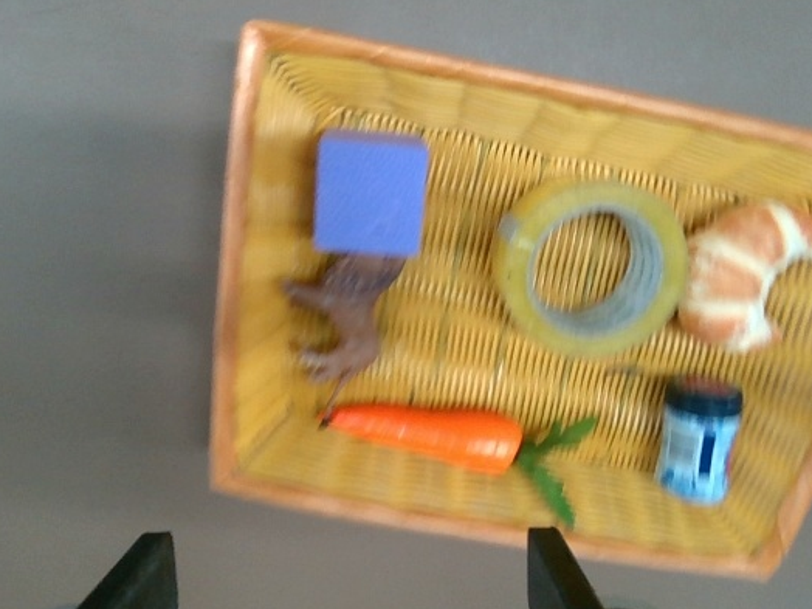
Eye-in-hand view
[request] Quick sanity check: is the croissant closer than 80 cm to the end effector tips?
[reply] yes
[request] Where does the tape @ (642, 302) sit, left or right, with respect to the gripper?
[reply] right
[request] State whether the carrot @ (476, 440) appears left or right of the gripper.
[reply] right
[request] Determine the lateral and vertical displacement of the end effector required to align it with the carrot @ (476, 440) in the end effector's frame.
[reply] right 7.1 cm and down 5.1 cm
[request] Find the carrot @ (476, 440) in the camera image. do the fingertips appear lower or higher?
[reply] lower
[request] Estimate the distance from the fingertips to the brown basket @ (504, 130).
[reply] 27.8 cm
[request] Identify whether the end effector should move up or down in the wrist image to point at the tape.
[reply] up
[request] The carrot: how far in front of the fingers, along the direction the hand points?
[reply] 24.2 cm
